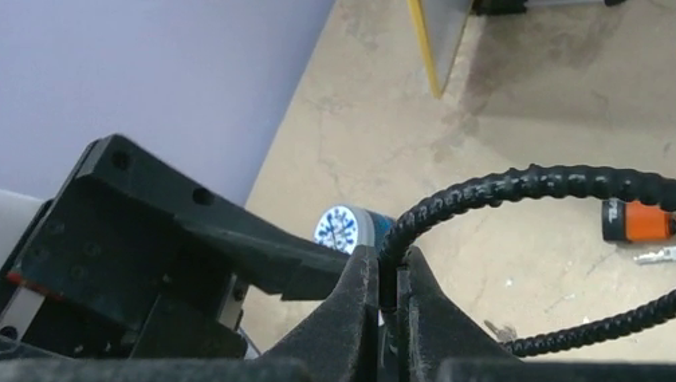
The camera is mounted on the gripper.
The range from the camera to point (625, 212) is 14.8in.
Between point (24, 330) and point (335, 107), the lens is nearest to point (24, 330).
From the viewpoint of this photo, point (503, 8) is 20.3in away.
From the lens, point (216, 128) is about 30.0in away.
